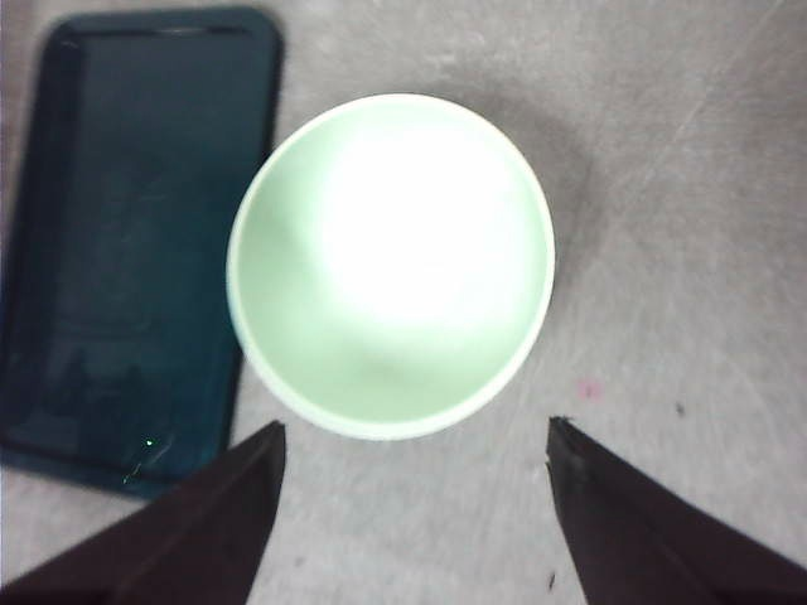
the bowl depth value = 29 centimetres.
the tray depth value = 32 centimetres.
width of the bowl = 14 centimetres.
